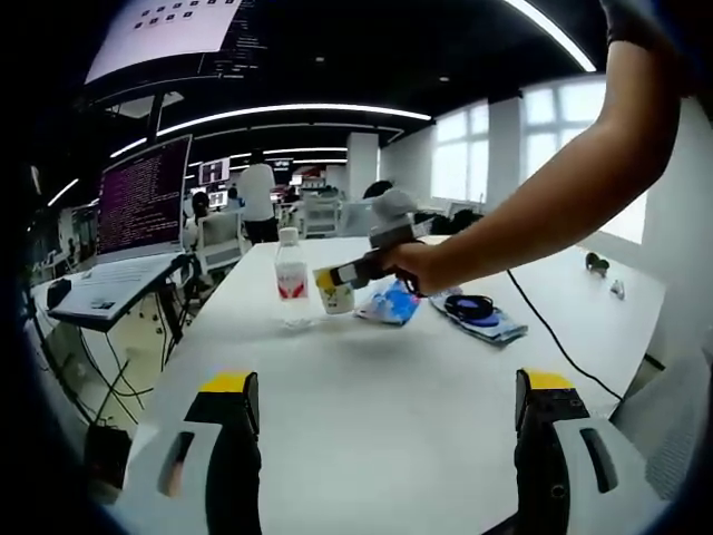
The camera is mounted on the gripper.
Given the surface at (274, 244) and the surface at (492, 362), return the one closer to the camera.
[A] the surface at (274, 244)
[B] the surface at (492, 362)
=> B
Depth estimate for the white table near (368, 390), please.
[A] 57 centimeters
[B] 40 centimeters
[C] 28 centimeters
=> C
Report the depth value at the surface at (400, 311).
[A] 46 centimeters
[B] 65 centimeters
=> A
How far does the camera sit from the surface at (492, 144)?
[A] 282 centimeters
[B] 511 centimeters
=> A
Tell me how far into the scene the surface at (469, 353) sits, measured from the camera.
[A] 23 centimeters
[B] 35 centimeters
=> B
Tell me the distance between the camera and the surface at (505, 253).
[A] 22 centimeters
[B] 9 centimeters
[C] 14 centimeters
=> A
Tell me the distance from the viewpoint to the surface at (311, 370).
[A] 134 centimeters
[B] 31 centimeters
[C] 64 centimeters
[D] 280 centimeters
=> B
